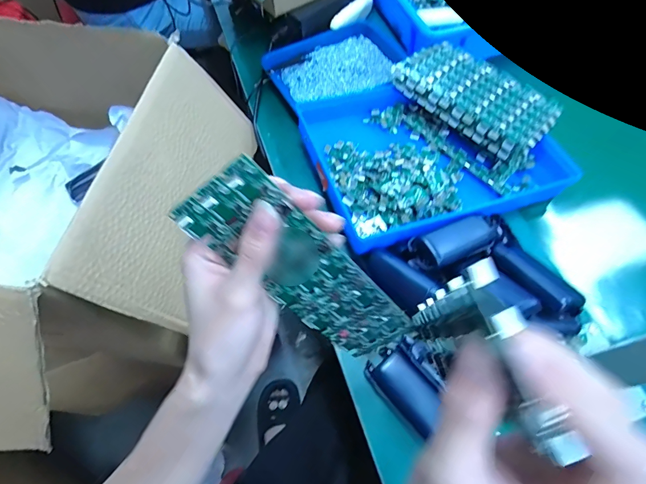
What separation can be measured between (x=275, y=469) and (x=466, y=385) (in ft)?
1.621

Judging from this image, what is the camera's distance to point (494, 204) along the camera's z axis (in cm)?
46.5

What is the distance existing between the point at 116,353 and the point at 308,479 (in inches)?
18.01

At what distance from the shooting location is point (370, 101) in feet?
1.857

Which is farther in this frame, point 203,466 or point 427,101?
point 427,101

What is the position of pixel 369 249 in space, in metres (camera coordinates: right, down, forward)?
(0.055, 0.009, 0.450)

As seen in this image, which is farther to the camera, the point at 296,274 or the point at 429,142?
the point at 429,142

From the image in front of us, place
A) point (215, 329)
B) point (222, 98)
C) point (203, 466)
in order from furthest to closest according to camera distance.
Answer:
point (222, 98) > point (203, 466) > point (215, 329)

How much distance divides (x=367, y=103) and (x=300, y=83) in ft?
0.452

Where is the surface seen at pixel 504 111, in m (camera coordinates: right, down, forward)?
(0.242, -0.173, 0.501)

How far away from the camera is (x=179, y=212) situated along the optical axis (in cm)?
20.8

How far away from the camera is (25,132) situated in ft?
2.184

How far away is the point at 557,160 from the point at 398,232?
0.264m

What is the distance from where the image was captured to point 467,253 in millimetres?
444

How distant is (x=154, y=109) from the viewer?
1.490 ft

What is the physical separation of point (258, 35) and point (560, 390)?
78.9cm

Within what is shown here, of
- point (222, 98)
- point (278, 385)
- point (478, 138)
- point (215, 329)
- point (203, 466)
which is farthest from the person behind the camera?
point (278, 385)

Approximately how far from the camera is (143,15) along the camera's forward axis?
1.085m

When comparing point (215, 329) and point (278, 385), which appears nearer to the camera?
point (215, 329)

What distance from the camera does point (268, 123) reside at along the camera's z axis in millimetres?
600

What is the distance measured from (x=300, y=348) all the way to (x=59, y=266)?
0.890m

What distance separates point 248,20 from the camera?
0.751 meters

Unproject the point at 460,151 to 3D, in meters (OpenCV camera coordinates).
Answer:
(0.194, -0.127, 0.530)
